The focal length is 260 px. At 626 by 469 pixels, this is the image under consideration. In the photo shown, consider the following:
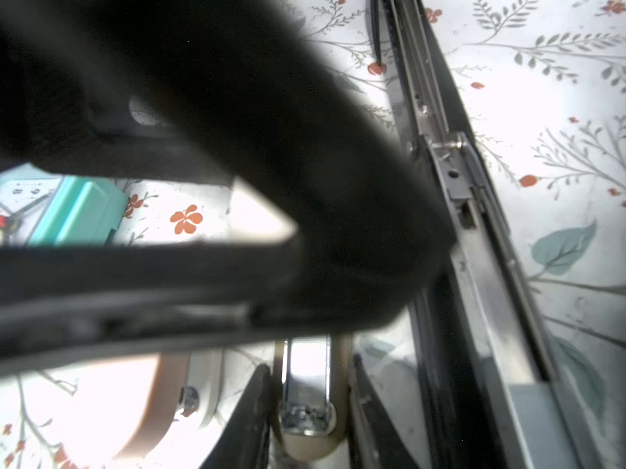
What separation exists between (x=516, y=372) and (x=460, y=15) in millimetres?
205

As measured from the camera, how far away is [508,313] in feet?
0.250

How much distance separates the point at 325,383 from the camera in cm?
7.8

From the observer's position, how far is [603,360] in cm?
9.4

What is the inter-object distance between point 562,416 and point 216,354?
0.348 feet

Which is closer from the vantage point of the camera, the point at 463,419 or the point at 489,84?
the point at 463,419

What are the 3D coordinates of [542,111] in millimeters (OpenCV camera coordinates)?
(119, -60, 136)

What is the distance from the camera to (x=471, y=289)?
0.080 m

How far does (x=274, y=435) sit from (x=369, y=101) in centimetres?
15.3

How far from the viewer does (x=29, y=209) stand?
11.9 cm

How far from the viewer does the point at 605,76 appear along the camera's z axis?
0.141 metres

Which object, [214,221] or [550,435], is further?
[214,221]

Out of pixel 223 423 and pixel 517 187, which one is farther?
pixel 517 187

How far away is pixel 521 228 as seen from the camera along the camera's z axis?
4.50 inches

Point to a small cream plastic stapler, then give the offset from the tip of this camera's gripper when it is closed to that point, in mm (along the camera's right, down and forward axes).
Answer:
(306, 389), offset (0, -6, -18)

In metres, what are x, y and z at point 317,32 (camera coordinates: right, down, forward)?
(0.003, -0.134, 0.183)

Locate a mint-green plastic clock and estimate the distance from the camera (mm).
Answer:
[83,211], 115 mm

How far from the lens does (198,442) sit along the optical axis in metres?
0.097

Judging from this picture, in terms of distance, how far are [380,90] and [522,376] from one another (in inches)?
5.65
